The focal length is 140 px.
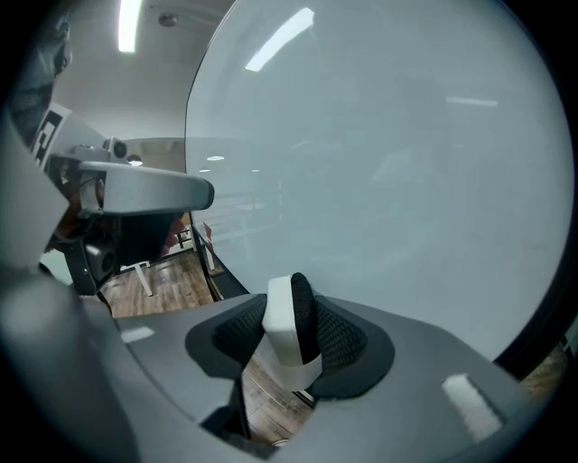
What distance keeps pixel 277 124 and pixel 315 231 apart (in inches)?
4.58

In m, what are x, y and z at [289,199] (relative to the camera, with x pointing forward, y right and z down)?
(0.136, 0.000, -0.031)

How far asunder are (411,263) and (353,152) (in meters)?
0.08

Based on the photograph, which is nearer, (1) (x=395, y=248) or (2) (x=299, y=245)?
(1) (x=395, y=248)

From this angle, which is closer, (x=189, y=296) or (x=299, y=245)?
(x=299, y=245)

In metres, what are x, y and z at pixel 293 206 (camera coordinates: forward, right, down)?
(0.133, 0.004, -0.023)

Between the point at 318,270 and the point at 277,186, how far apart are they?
0.10 m

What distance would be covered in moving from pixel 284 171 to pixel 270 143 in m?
0.04

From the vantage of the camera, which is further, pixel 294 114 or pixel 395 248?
pixel 294 114

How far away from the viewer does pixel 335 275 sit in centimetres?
11.5

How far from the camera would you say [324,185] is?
103 mm

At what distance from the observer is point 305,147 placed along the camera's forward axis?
106mm

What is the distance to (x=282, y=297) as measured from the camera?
0.10m

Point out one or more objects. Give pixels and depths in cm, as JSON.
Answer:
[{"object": "white-and-black block eraser", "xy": [292, 326], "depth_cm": 8.7}]

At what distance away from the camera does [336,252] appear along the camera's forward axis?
0.361 ft

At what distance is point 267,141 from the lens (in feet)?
0.45

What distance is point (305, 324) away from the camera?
0.09 m

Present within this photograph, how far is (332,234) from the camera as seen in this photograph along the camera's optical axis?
0.11 metres
